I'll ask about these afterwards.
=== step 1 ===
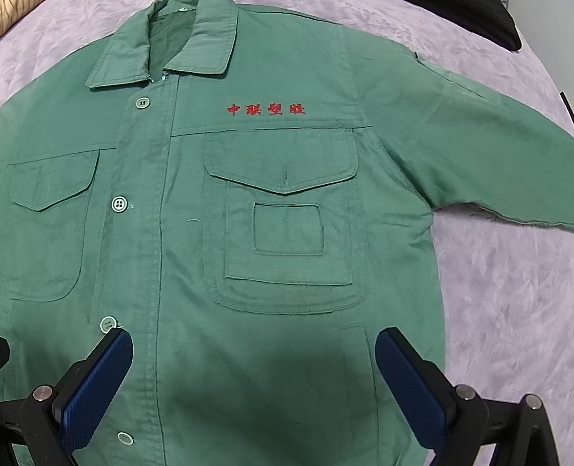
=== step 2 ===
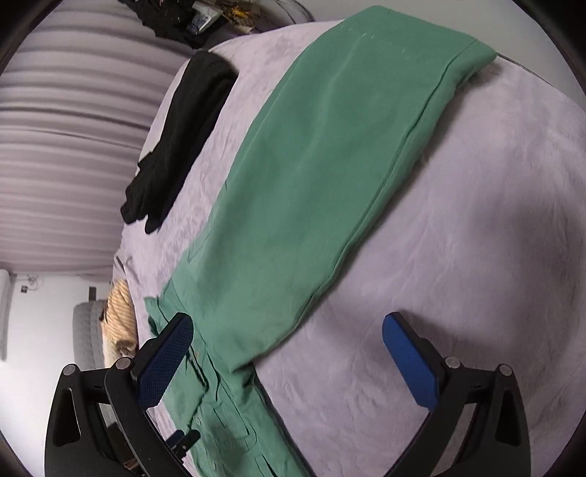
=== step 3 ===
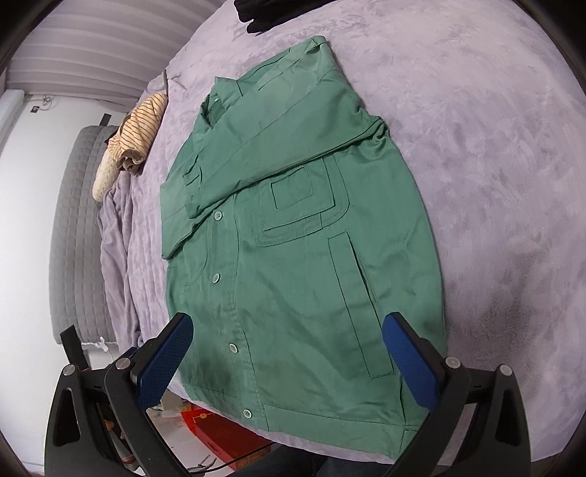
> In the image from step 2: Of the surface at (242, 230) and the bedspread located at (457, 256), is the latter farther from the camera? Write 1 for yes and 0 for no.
0
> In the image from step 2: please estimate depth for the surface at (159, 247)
That's 47.7 cm.
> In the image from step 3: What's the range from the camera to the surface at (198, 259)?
Looks like 38.8 cm.
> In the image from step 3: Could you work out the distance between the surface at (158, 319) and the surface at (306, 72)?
Around 65.2 cm.
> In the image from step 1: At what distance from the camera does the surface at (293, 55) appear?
25.5 cm or so.
